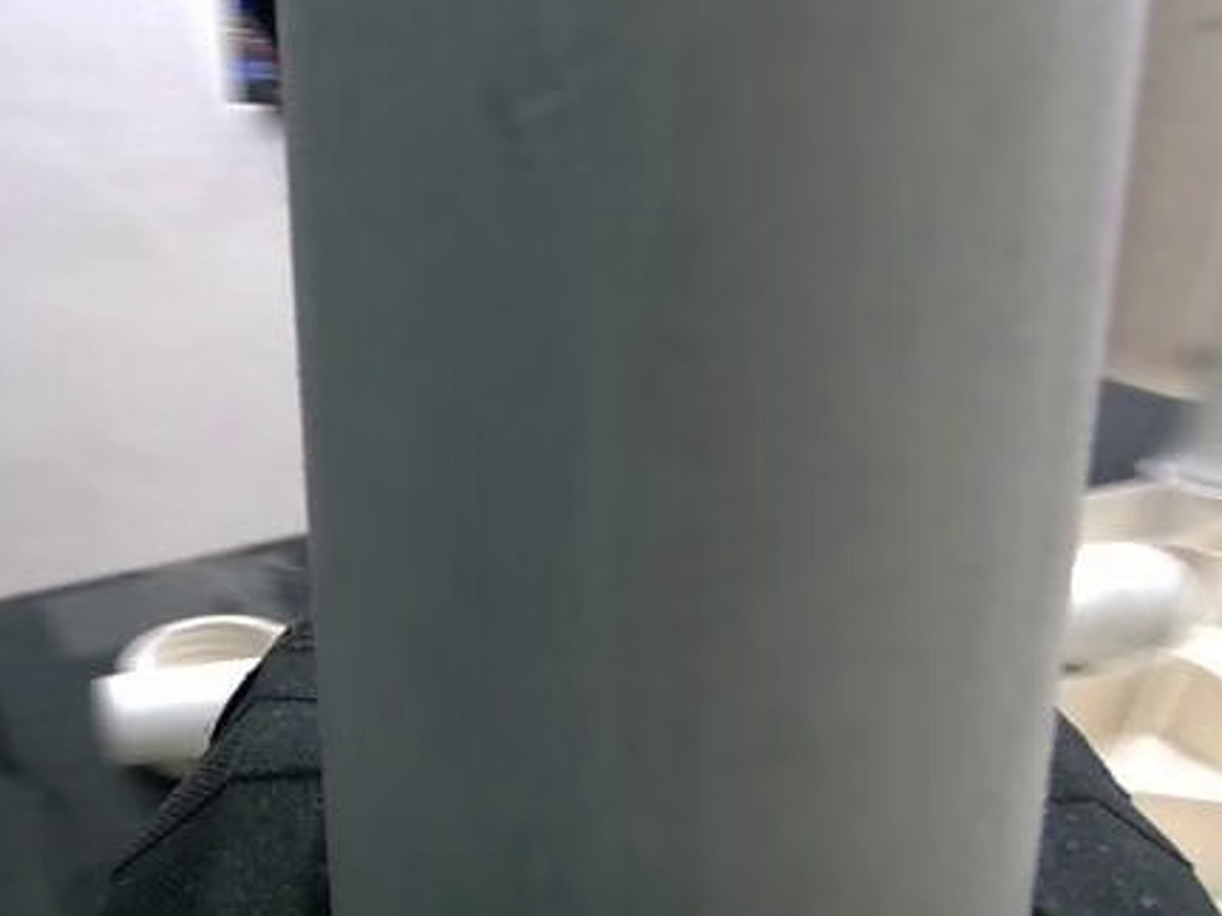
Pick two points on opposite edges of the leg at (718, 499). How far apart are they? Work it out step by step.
Real size ≈ 4.1 cm
Edge pixels: (310, 499), (1078, 499)
Size in pixels = 1078 - 310 = 768 px
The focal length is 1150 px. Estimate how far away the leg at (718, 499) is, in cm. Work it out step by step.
Distance from the camera = focal length * real size / size in pixels = 1150 * 4.1 / 768 = 6.1 cm
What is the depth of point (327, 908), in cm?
6.0
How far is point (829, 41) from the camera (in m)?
0.056
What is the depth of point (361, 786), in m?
0.058
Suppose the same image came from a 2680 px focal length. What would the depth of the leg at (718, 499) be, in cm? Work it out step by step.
Distance from the camera = focal length * real size / size in pixels = 2680 * 4.1 / 768 = 14.3 cm
